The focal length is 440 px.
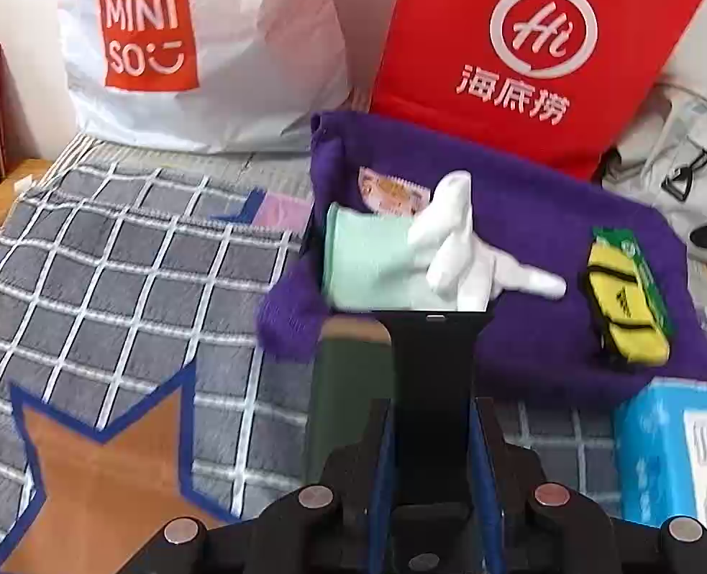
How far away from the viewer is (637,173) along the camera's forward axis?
0.381 m

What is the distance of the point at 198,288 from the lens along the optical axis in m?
0.278

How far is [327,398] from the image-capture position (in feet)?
0.628

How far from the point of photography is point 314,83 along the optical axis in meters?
0.317

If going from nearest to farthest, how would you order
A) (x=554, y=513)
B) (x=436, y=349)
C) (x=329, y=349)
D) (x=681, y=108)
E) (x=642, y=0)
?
(x=554, y=513) → (x=436, y=349) → (x=329, y=349) → (x=642, y=0) → (x=681, y=108)

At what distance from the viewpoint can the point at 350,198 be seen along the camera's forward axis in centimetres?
31.9

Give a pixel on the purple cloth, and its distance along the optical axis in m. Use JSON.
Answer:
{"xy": [532, 233], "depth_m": 0.359}

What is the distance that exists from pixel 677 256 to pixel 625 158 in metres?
0.113

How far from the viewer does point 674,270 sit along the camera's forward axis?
1.092ft

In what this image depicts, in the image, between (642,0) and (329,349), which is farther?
(642,0)

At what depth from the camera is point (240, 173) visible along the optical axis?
341mm

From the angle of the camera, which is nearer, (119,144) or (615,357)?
(615,357)

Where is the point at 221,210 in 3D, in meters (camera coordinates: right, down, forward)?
(-0.099, -0.056, 0.317)

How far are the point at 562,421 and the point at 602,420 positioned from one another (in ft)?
0.119

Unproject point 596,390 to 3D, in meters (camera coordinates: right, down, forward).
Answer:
(0.155, 0.067, 0.249)

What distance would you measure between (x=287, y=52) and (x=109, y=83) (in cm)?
14.1

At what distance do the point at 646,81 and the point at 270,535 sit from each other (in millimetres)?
402

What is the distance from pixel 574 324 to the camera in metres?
0.307
